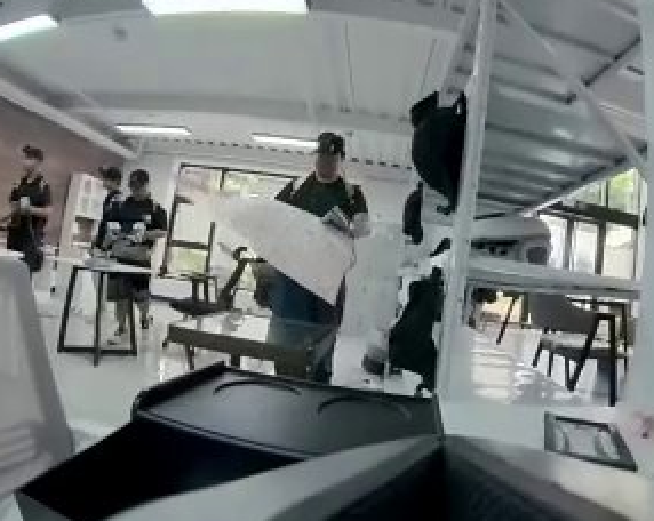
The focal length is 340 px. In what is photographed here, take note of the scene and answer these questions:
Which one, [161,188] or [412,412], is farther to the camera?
[161,188]

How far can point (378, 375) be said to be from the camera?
328.5 centimetres

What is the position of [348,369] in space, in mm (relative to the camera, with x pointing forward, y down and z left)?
(3493, 1113, -189)

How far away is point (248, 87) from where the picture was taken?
408.8 centimetres

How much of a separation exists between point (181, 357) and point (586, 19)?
12.374 feet

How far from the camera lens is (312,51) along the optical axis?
3.119 meters

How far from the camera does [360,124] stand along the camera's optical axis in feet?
13.697

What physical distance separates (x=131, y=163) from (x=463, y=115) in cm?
641.0

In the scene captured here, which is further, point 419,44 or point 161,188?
point 161,188

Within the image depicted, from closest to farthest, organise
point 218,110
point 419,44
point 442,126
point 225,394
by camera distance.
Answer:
1. point 225,394
2. point 442,126
3. point 419,44
4. point 218,110

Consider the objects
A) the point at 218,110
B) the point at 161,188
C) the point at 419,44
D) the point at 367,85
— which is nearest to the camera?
the point at 419,44

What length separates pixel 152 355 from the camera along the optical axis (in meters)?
3.227

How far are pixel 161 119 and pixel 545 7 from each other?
535.6 centimetres

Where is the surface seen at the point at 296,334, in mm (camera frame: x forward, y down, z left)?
(1612, 338, 148)

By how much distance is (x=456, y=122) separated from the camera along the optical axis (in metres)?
0.715

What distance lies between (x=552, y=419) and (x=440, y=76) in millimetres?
3381

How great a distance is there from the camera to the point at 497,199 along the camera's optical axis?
5.377ft

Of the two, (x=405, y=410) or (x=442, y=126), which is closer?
(x=405, y=410)

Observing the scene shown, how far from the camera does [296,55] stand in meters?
3.240

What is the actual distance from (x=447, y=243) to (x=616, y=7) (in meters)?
0.981

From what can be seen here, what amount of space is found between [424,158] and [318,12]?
217.2 cm

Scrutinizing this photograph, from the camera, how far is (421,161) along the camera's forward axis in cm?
73.5

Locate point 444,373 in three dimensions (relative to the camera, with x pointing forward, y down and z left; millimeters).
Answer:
(642, 230, -226)
